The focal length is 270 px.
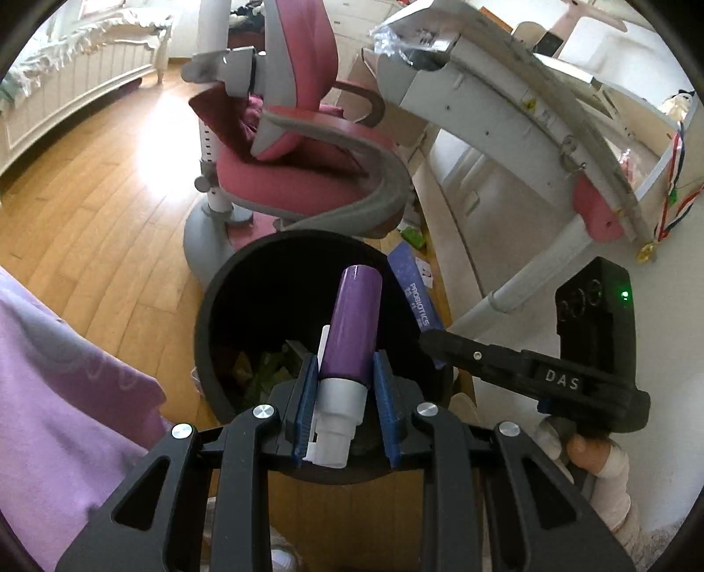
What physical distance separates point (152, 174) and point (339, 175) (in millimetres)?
953

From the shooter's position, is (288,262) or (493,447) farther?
(288,262)

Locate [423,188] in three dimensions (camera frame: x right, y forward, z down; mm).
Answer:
(344, 1092, -465)

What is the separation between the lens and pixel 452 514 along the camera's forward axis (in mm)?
37

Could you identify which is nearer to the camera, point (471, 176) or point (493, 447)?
point (493, 447)

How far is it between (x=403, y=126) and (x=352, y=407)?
3.256 ft

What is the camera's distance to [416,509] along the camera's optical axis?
0.546 meters

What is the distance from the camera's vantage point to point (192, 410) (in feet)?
1.721

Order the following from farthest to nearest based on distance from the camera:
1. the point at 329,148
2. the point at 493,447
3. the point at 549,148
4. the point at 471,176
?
the point at 471,176, the point at 329,148, the point at 549,148, the point at 493,447

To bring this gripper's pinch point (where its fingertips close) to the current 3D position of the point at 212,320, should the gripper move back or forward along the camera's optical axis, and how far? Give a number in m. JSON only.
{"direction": "forward", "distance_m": 0.098}

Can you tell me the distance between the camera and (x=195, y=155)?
101.5cm

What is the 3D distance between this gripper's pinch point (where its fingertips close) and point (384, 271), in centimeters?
25.2

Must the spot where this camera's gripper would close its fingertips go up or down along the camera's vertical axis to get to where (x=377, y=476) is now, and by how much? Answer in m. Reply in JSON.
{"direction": "down", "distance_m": 0.123}

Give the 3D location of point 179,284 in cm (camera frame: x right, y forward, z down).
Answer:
(-48.1, 68.3, -2.9)

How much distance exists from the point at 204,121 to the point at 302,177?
22.0cm

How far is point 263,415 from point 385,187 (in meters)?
0.383

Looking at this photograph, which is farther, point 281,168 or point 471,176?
point 471,176

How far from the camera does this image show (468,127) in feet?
0.847

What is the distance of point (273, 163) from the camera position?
1.453 feet

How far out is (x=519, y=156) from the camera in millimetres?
272

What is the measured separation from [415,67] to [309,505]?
793 millimetres

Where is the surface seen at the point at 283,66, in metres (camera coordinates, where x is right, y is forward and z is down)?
(-0.088, 0.274, -0.323)

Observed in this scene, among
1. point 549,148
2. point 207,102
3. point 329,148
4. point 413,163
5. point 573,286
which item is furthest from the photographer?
point 413,163

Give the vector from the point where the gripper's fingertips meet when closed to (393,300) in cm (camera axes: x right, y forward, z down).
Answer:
(6.9, 25.6, -2.7)

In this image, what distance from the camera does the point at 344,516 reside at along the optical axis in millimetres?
487

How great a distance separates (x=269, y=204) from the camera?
45.9cm

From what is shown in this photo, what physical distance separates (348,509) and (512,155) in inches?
30.15
